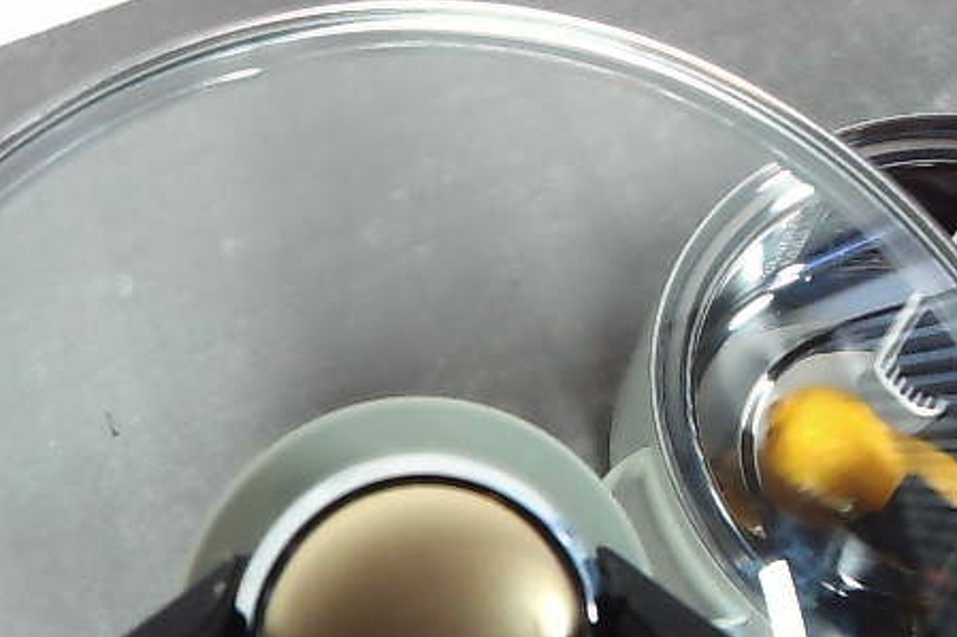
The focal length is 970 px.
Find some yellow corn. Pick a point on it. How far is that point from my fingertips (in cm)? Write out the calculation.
Where the fingertips would meet: pixel (428, 621), depth: about 12.3 cm
Yellow corn: pixel (836, 454), depth: about 40.6 cm
Forward = object depth - fingertip depth = 40.6 - 12.3 = 28.3 cm
Right of the fingertips: about 17.3 cm
Down from the fingertips: about -0.2 cm
Total distance = sqrt(forward^2 + right^2 + down^2) = sqrt(28.3^2 + 17.3^2 + (-0.2)^2) = 33.2 cm
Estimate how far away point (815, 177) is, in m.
0.174
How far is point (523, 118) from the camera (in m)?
0.581
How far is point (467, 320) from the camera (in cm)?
53.7
